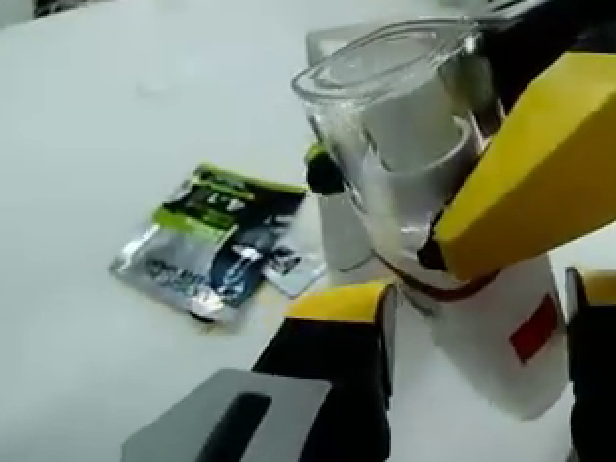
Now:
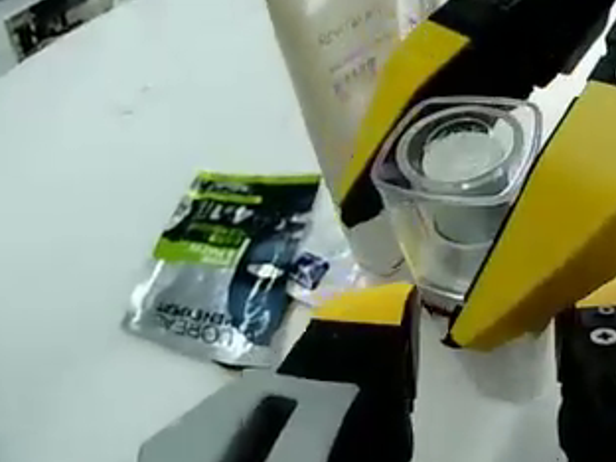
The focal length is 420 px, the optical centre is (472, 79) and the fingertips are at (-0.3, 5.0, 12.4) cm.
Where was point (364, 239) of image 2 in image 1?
[338, 245]
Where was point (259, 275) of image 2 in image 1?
[241, 254]
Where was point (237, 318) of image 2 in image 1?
[216, 283]
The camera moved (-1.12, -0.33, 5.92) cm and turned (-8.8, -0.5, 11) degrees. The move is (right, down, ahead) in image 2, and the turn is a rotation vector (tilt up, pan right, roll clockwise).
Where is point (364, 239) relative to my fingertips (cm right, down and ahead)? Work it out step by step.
In image 1: (338, 245)
Lens distortion: too large to triangulate
Depth by eye: about 18.0 cm
Right of the camera: about -5.0 cm
Down from the camera: about 7.4 cm
From the fingertips = (right, down, depth) - fingertips = (-5.0, 7.4, 18.0) - (-0.3, 5.0, 12.4) = (-4.7, 2.4, 5.6) cm
Would closing now pinch that exact spot? no
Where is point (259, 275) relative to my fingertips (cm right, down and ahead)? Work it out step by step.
In image 1: (241, 254)
Lens distortion: too large to triangulate
Depth by eye: about 21.1 cm
Right of the camera: about -12.9 cm
Down from the camera: about 11.9 cm
From the fingertips = (right, down, depth) - fingertips = (-12.9, 11.9, 21.1) - (-0.3, 5.0, 12.4) = (-12.6, 6.9, 8.7) cm
Would closing now pinch that exact spot? no
